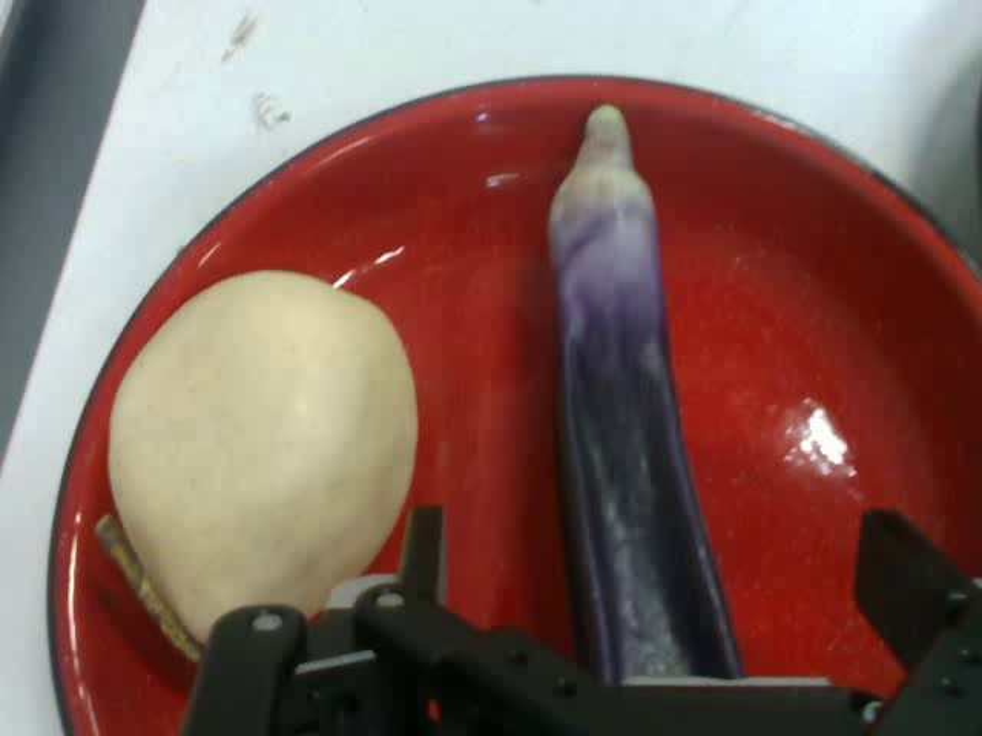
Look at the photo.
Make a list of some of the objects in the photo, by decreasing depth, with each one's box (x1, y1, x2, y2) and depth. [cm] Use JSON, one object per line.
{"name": "red bowl", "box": [49, 78, 982, 736], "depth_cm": 24.9}
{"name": "purple eggplant", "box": [549, 106, 743, 684], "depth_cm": 20.5}
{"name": "beige round vegetable", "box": [109, 271, 417, 641], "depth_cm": 20.1}

